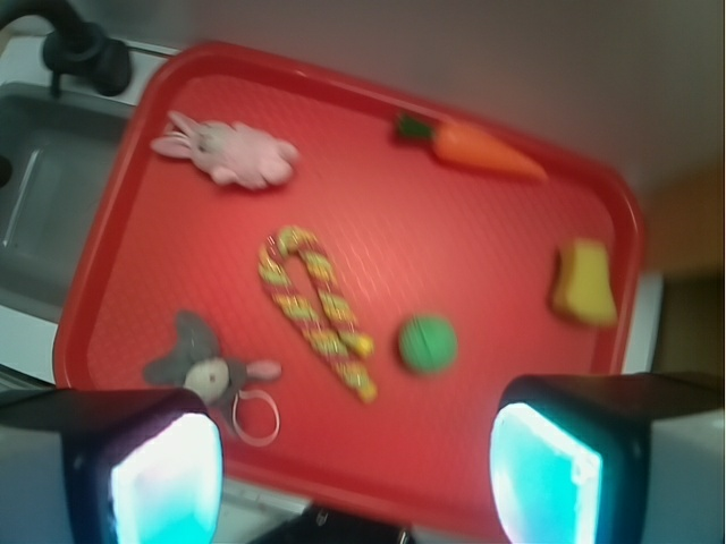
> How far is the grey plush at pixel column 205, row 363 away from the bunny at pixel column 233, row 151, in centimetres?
14.3 centimetres
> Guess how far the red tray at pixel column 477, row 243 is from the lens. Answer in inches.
11.6 inches
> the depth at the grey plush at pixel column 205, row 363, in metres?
0.239 metres
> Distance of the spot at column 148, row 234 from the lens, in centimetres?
27.5 centimetres
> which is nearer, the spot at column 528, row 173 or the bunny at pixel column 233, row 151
the bunny at pixel column 233, row 151
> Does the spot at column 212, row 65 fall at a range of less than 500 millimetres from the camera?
yes
